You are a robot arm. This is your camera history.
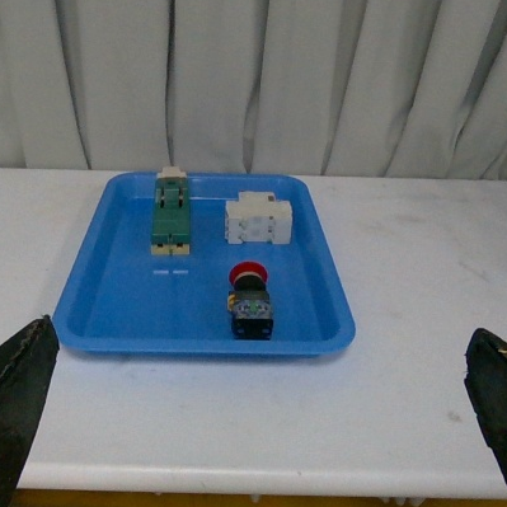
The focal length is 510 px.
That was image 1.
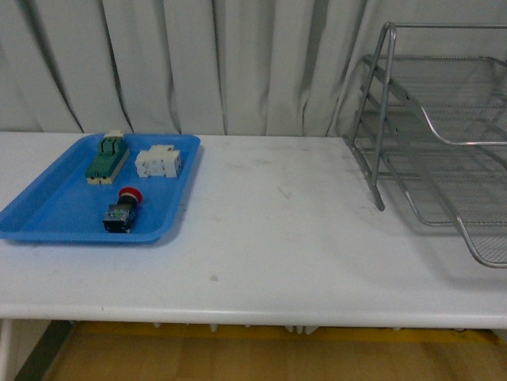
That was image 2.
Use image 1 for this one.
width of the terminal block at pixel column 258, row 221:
7.5 cm
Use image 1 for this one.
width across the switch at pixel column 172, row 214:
4.3 cm
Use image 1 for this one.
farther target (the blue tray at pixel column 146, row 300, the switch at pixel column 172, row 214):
the switch
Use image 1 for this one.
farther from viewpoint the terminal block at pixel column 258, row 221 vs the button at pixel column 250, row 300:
the terminal block
